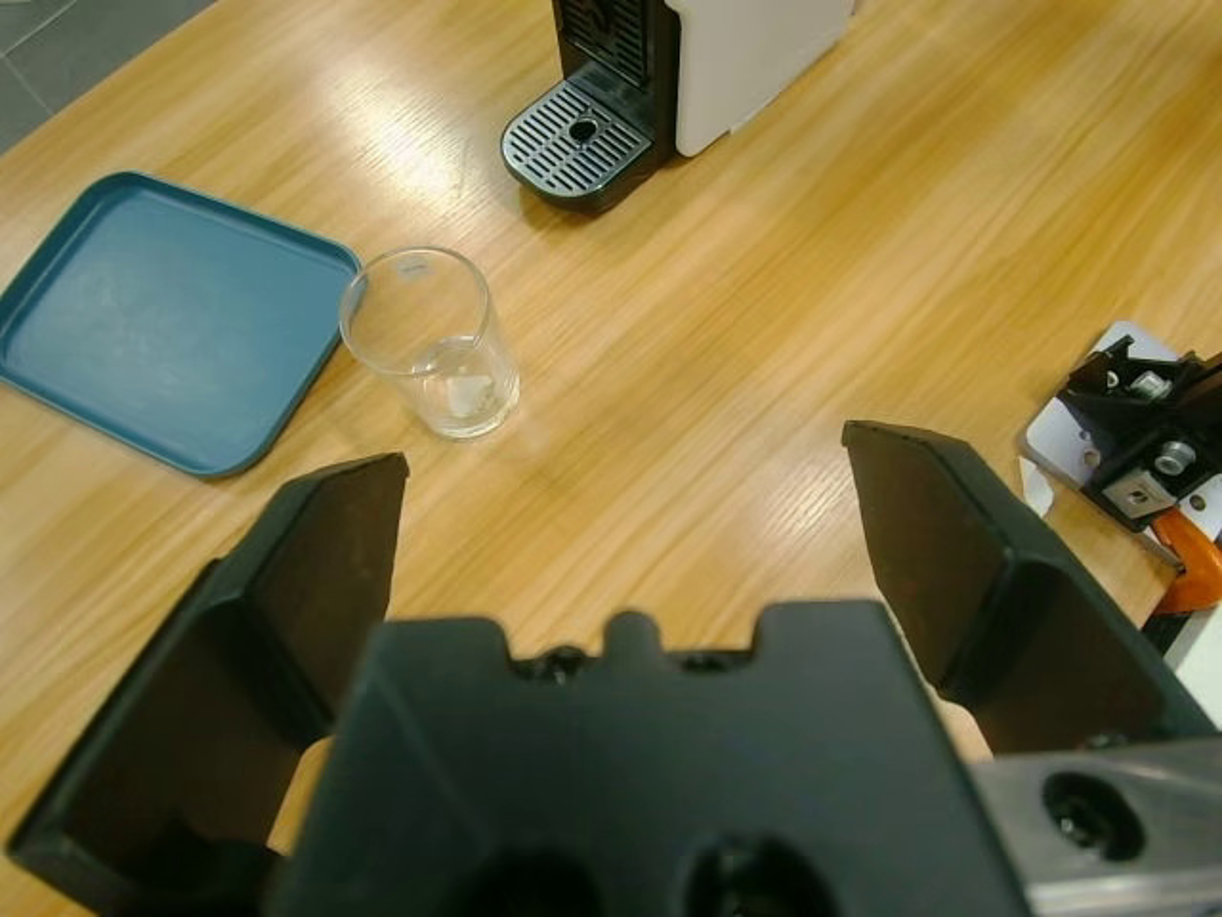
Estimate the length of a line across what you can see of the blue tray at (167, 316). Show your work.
Real size ≈ 17.2 cm
Edge pixels: (112, 434), (223, 203)
Size in pixels = √((223 − 112)² + (434 − 203)²) = 256 px
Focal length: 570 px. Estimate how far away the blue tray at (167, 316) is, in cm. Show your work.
Distance = focal length × real size ÷ size in pixels = 570 × 17.2 ÷ 256 = 38.3 cm
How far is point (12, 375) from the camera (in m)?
0.358
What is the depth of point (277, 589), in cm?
7.8
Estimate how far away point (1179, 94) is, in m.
0.396
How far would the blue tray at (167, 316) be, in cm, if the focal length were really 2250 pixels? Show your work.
Distance = focal length × real size ÷ size in pixels = 2250 × 17.2 ÷ 256 = 151.2 cm
